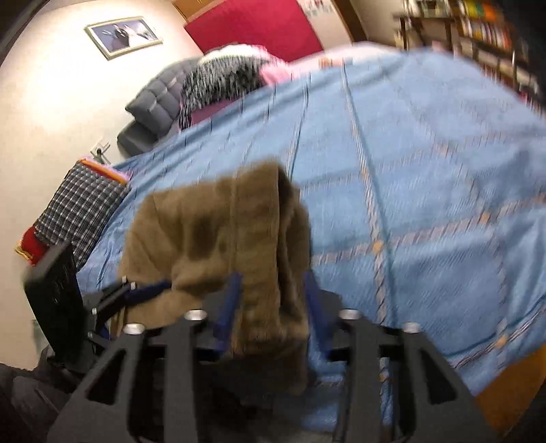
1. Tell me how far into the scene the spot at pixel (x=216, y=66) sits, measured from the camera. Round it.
107 cm.
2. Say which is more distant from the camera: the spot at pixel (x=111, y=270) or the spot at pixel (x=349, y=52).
The spot at pixel (x=349, y=52).
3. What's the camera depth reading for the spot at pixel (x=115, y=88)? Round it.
111 cm.
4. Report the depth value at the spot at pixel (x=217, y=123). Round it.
72 cm.
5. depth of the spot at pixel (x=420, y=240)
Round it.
17 cm.
